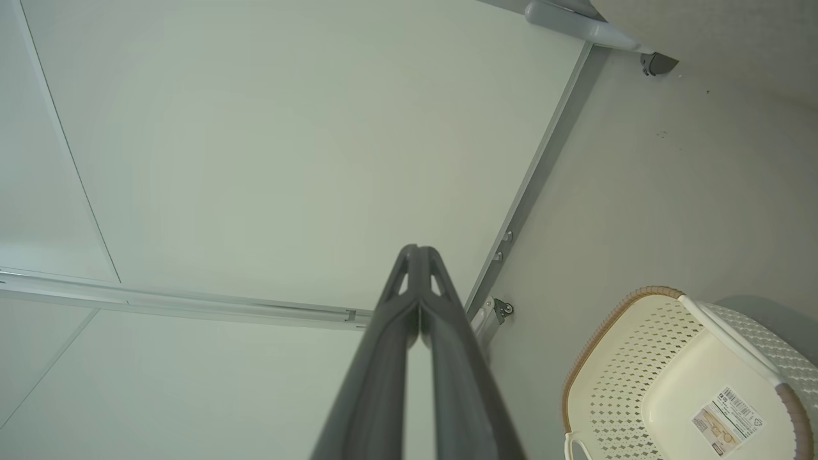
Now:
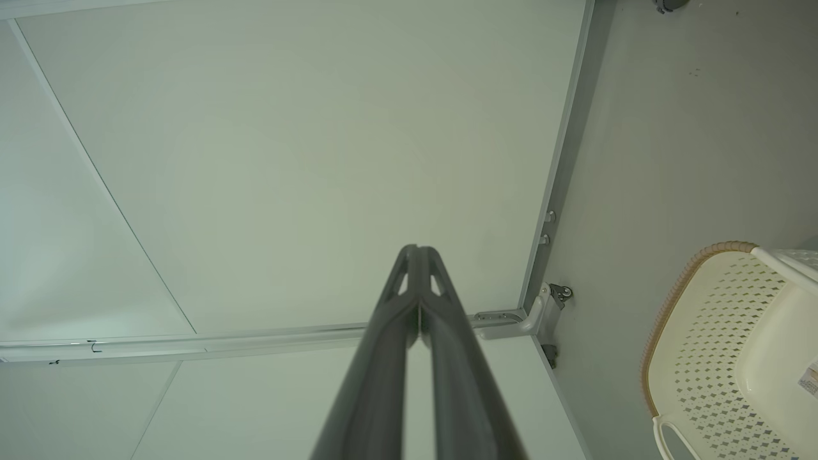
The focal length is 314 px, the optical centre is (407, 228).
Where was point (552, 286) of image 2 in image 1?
[496, 301]
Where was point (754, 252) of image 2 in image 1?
[681, 298]
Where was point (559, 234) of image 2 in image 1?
[512, 255]
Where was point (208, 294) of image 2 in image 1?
[144, 245]
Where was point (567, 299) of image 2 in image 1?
[508, 316]
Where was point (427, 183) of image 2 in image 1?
[401, 179]
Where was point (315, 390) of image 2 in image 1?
[243, 364]
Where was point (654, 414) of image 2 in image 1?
[568, 430]
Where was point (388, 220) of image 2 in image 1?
[355, 207]
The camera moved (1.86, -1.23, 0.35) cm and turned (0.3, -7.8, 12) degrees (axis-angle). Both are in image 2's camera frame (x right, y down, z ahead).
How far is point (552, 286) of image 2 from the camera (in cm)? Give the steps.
Match in image 1: (496, 301)
Lens distortion: small
With the camera's turn undone = (496, 301) rotated by (-0.3, 7.8, -12) degrees = (559, 281)
Parallax in x = 559 - 552 = 7 px, too small to triangulate
Depth by eye ≈ 90.7 cm
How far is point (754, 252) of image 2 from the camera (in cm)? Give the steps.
Match in image 1: (681, 298)
Lens distortion: too large to triangulate
Depth by eye ≈ 29.4 cm
